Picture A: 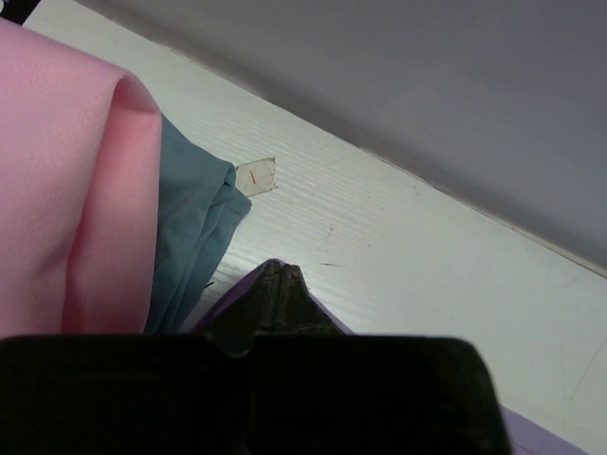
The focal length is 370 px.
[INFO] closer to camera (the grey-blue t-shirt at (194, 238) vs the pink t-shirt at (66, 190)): pink t-shirt
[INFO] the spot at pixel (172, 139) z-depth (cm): 17.6
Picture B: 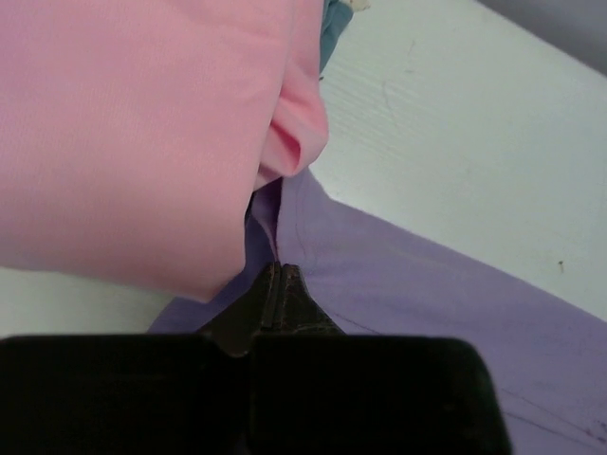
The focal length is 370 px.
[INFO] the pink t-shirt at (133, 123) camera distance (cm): 12.3
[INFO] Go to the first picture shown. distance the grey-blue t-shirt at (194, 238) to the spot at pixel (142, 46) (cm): 13.4
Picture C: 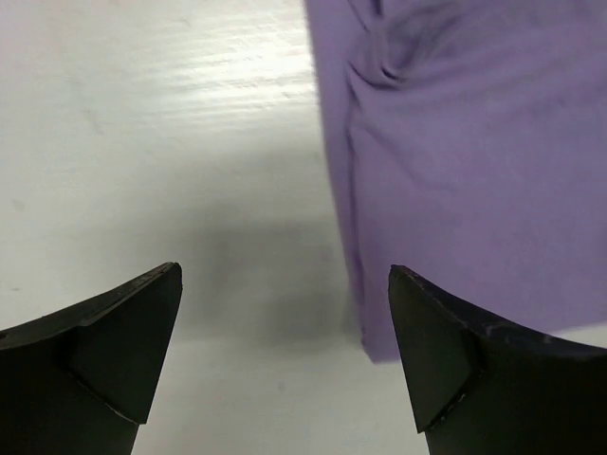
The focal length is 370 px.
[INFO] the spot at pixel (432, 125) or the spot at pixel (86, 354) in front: spot at pixel (86, 354)
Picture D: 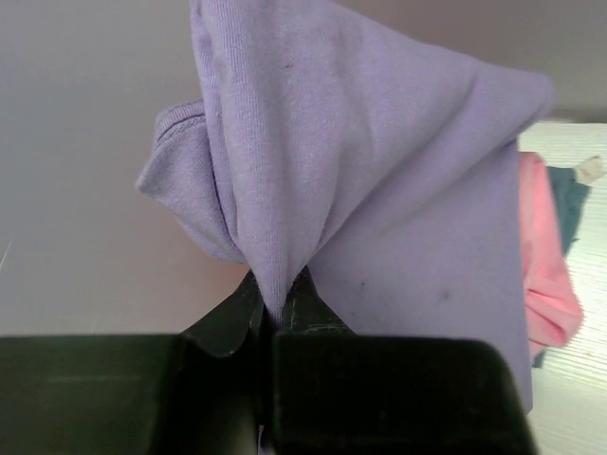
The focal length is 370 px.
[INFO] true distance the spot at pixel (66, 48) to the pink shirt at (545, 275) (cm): 37.7
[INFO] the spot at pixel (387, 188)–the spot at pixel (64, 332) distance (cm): 27.2
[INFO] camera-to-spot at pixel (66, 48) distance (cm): 25.9
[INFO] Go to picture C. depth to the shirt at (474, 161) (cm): 21.5
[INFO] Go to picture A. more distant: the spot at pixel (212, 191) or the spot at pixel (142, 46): spot at pixel (142, 46)
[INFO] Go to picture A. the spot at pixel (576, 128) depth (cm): 18.5
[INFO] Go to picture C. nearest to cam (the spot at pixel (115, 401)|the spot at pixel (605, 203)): spot at pixel (115, 401)
